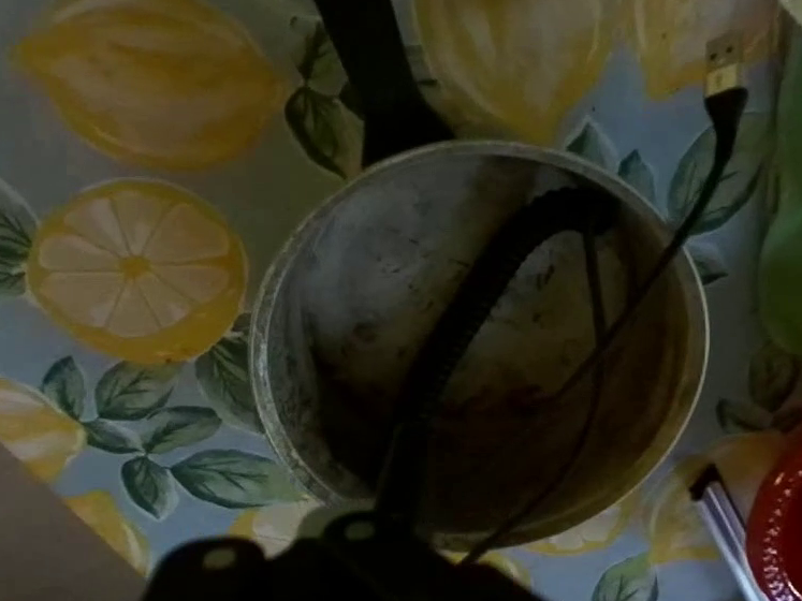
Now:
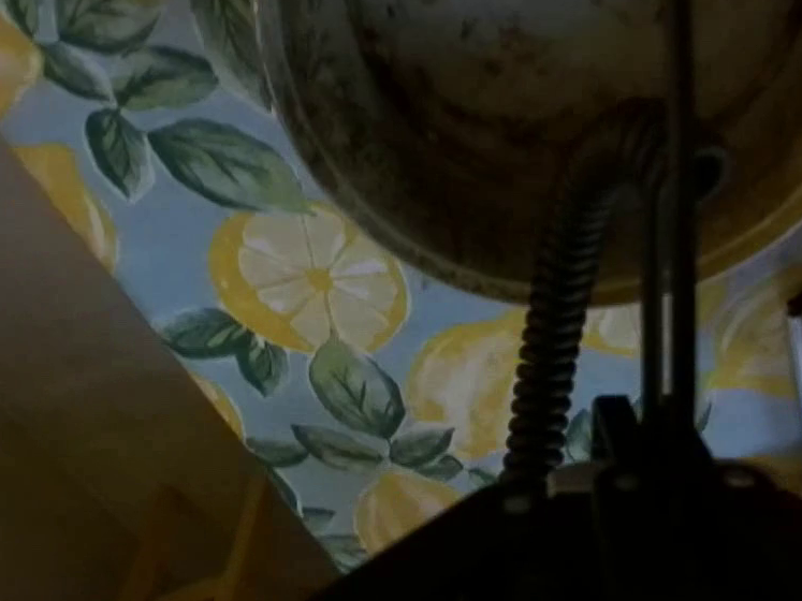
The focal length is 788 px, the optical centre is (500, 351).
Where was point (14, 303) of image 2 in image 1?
[4, 581]
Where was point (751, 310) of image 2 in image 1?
[664, 499]
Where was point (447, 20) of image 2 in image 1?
[385, 350]
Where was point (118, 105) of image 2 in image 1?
[146, 453]
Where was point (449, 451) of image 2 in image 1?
out of view
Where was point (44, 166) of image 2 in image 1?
[88, 507]
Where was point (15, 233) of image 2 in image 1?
[1, 514]
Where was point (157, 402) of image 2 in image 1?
out of view
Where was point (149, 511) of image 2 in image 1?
out of view
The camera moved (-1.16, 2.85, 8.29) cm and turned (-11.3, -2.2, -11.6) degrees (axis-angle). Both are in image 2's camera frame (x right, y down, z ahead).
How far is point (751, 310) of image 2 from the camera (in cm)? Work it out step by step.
Match in image 1: (664, 499)
Lens distortion: small
Without the rotation = (664, 499) rotated by (11.3, 2.2, 11.6) degrees = (675, 376)
Disparity in x = 675 − 751 = -76 px
Pixels from centre = 675 − 500 = 175 px
Depth = (focal length × move right − pixels from centre × move ahead) ÷ disparity = (788 × (-1.16) − 175 × 8.29) ÷ (-76) = (-914.08 − 1450.75) ÷ (-76) = -2364.83 ÷ (-76) = 31.1 cm
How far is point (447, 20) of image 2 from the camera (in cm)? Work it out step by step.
Match in image 1: (385, 350)
Lens distortion: small
Without the rotation = (385, 350) rotated by (11.3, 2.2, 11.6) degrees = (432, 173)
Disparity in y = 173 − 20 = 153 px
Pixels from centre = 173 − 351 = -178 px
Depth = (focal length × move down − pixels from centre × move ahead) ÷ disparity = (788 × 2.85 − (-178) × 8.29) ÷ 153 = (2245.8 − (-1475.62)) ÷ 153 = 3721.42 ÷ 153 = 24.3 cm
